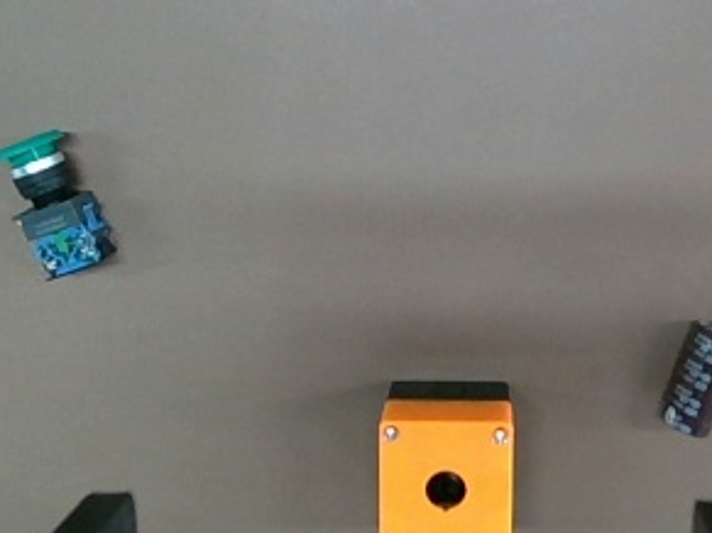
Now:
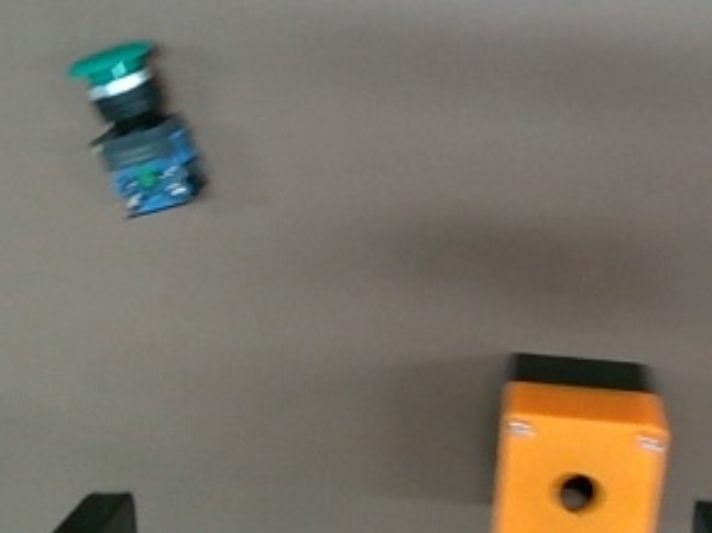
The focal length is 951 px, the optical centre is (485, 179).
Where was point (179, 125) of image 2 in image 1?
[89, 200]
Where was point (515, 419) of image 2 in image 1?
[387, 426]
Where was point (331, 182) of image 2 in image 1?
[222, 239]
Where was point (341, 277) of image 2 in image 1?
[235, 323]
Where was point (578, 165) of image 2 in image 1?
[428, 208]
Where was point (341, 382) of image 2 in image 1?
[241, 419]
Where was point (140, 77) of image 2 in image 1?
[54, 159]
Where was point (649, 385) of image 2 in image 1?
[507, 395]
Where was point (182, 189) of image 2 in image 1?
[92, 253]
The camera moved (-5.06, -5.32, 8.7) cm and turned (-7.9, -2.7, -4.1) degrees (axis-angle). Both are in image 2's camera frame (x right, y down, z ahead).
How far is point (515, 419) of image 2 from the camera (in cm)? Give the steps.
In image 1: (387, 426)
Lens distortion: small
Without the rotation = (387, 426) rotated by (7.9, 2.7, 4.1) degrees = (422, 284)
Shift in y = 284 − 419 = -135 px
Pixels from centre = 284 − 179 = 105 px
Depth = (focal length × move down − pixels from centre × move ahead) ÷ shift = (951 × (-5.32) − 105 × 8.7) ÷ (-135) = (-5059.32 − 913.5) ÷ (-135) = -5972.82 ÷ (-135) = 44.2 cm
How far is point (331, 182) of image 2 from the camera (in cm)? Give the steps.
In image 1: (222, 239)
Lens distortion: small
Without the rotation = (222, 239) rotated by (7.9, 2.7, 4.1) degrees = (270, 91)
Shift in y = 91 − 182 = -91 px
Pixels from centre = 91 − 179 = -88 px
Depth = (focal length × move down − pixels from centre × move ahead) ÷ shift = (951 × (-5.32) − (-88) × 8.7) ÷ (-91) = (-5059.32 − (-765.6)) ÷ (-91) = -4293.72 ÷ (-91) = 47.2 cm
